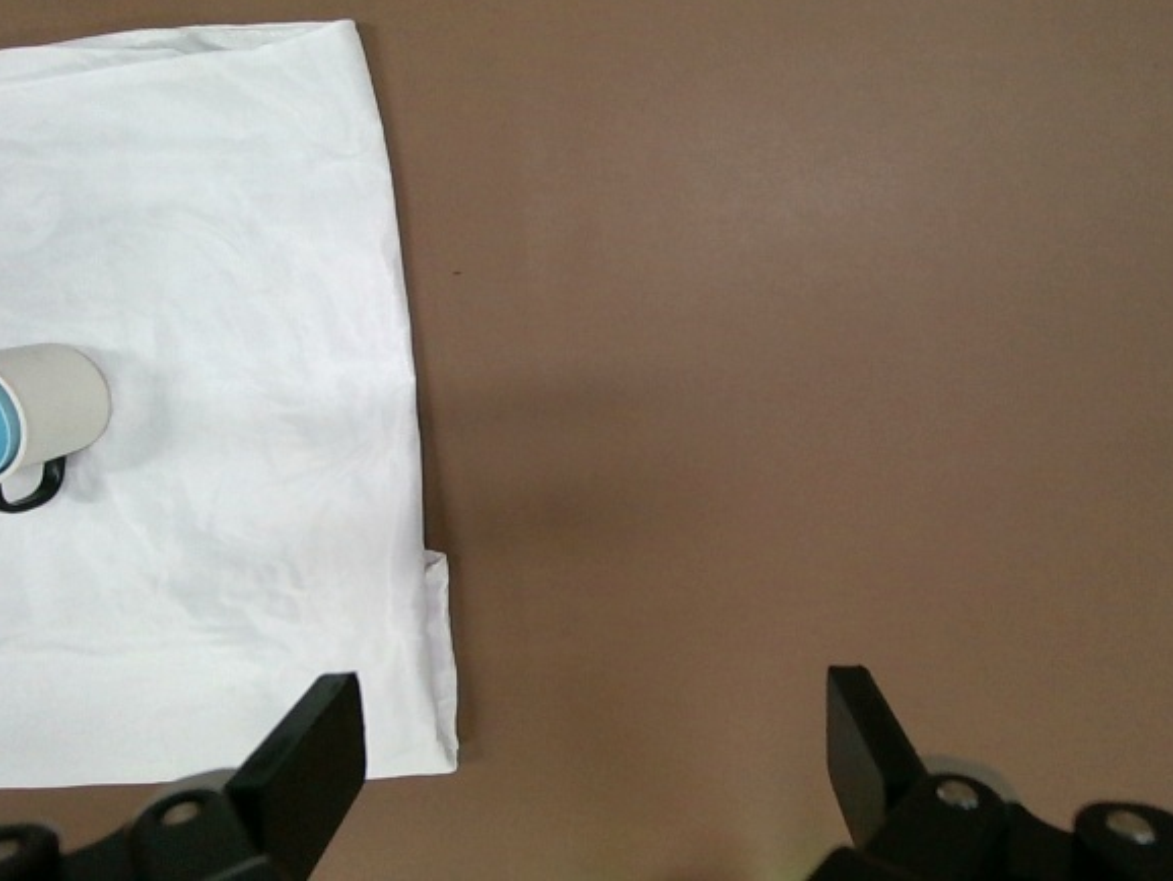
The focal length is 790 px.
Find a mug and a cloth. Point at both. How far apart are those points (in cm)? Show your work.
Mug: at (49, 392), depth: about 56.6 cm
Cloth: at (193, 206), depth: about 59.9 cm
Difference in the image plane: about 16.8 cm
Depth difference = 59.9 - 56.6 = 3.3 cm
Distance = sqrt(difference in the image plane^2 + depth difference^2) = sqrt(16.8^2 + 3.3^2) = 17.1 cm
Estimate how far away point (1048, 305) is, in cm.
59.7
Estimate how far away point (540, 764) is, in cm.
67.3
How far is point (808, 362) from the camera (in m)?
0.611
